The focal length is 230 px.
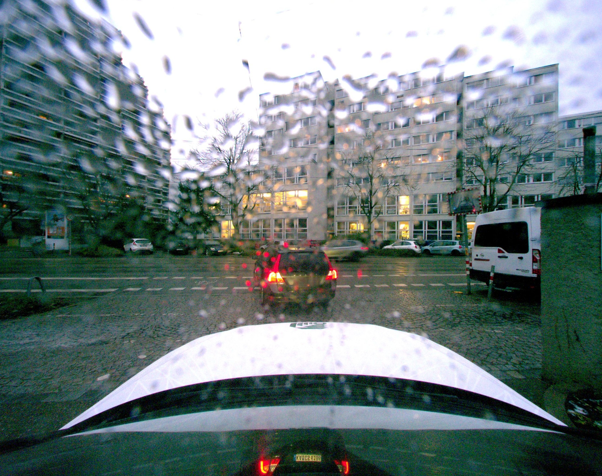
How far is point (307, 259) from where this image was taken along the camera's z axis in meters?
5.27

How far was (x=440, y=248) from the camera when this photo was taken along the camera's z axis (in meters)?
22.7

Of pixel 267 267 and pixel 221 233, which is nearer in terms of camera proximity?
pixel 267 267

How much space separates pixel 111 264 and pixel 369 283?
14.3m

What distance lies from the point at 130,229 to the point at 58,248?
22.1ft

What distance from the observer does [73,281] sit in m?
8.60

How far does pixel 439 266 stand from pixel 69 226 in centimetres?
2805

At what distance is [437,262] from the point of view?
14.6 metres

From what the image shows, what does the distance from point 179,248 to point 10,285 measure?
12497 millimetres

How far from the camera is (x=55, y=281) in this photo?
8.34m

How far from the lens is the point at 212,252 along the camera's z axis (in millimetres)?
19766

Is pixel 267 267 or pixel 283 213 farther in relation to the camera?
pixel 283 213

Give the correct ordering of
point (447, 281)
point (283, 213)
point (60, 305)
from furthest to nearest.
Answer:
1. point (283, 213)
2. point (447, 281)
3. point (60, 305)

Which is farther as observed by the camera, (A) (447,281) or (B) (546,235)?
(A) (447,281)

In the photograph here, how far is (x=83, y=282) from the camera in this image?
8.44 m

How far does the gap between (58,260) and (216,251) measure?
14650 millimetres

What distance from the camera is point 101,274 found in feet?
32.6

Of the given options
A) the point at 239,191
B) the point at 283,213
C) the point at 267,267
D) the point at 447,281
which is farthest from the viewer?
the point at 239,191

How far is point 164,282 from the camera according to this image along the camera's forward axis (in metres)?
8.56

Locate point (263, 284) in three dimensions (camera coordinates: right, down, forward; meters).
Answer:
(-0.91, 1.03, 4.96)

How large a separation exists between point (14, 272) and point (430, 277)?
60.1 ft

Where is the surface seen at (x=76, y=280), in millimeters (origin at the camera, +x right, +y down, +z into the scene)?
(-8748, 1667, 8609)

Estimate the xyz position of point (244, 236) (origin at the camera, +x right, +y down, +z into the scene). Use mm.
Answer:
(-9155, 45, 33956)
